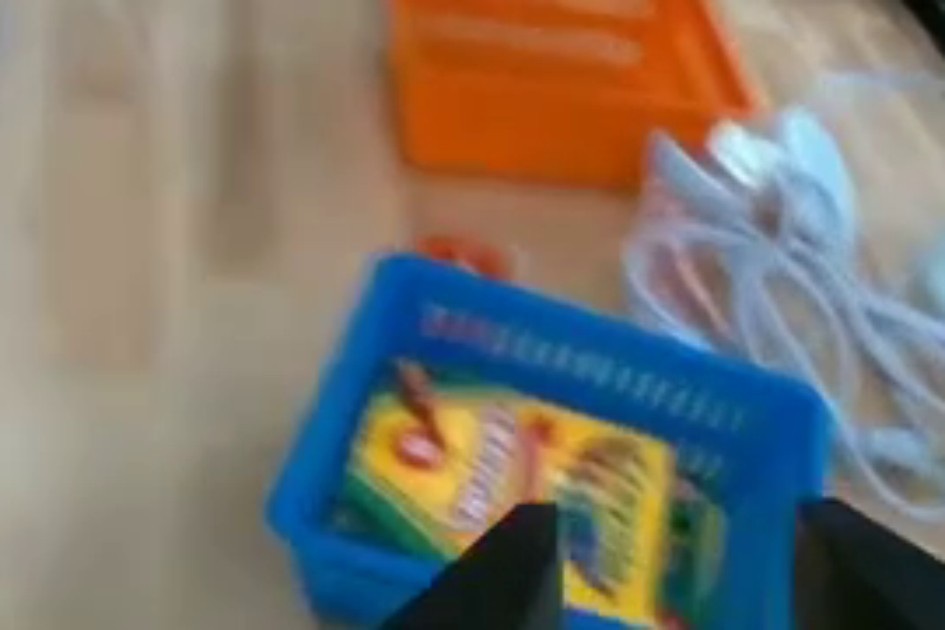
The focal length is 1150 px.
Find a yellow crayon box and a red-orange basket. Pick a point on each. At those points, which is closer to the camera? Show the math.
Yellow crayon box: pixel (470, 449), depth ≈ 35.0 cm
Red-orange basket: pixel (565, 57), depth ≈ 55.9 cm
Depths: 35.0 < 55.9
Closer to the camera: yellow crayon box
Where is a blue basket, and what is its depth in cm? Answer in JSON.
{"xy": [743, 418], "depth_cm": 38.1}
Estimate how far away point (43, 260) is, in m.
0.394
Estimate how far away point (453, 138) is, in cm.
46.8
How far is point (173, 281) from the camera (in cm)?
40.4
